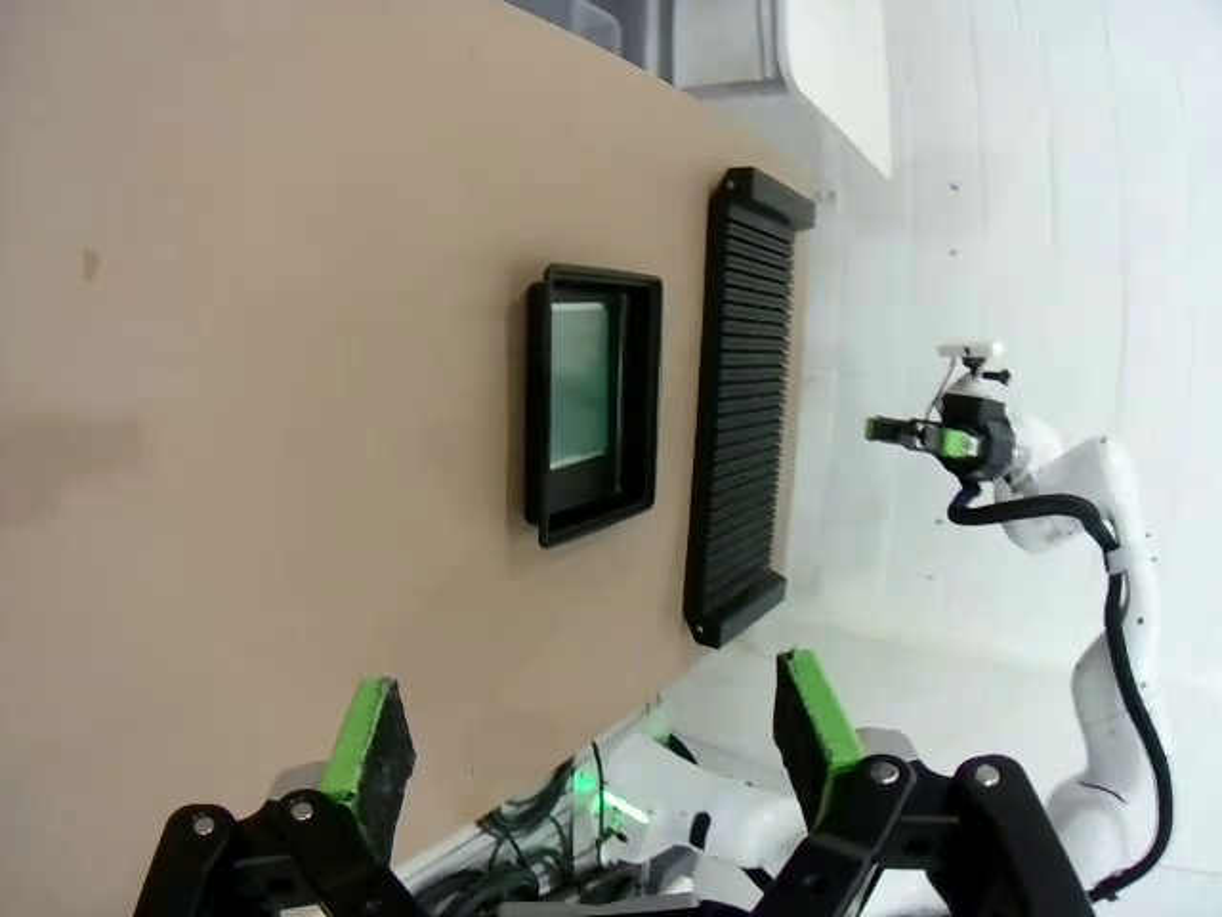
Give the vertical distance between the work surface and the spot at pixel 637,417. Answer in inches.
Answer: About 0.7 in
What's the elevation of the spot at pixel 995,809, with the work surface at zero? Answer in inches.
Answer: About 12.6 in
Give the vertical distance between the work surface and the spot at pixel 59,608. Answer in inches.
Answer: About 0.0 in
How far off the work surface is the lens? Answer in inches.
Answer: About 12.4 in
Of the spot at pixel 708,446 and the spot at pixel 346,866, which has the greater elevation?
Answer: The spot at pixel 346,866
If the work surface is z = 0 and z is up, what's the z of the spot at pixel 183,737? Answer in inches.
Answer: About 0.0 in
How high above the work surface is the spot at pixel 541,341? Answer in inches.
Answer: About 0.9 in
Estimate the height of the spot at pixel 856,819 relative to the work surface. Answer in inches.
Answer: About 11.9 in
